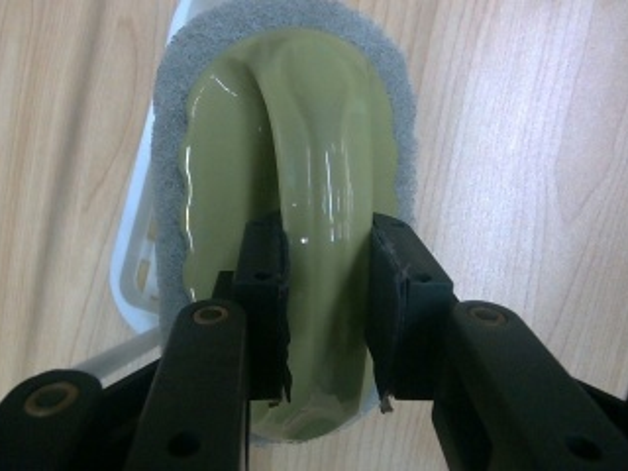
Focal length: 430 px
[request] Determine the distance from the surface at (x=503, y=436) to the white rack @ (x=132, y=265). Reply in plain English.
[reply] The actual distance between the surface at (x=503, y=436) and the white rack @ (x=132, y=265) is close to 0.173 meters.
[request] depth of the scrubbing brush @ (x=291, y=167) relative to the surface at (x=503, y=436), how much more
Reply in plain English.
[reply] The distance from the camera to the scrubbing brush @ (x=291, y=167) minus the distance to the surface at (x=503, y=436) comes out to 0.035 meters.
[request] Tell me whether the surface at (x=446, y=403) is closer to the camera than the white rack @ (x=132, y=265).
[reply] yes
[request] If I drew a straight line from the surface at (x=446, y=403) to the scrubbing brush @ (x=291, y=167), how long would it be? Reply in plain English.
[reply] The surface at (x=446, y=403) and the scrubbing brush @ (x=291, y=167) are 0.054 meters apart.
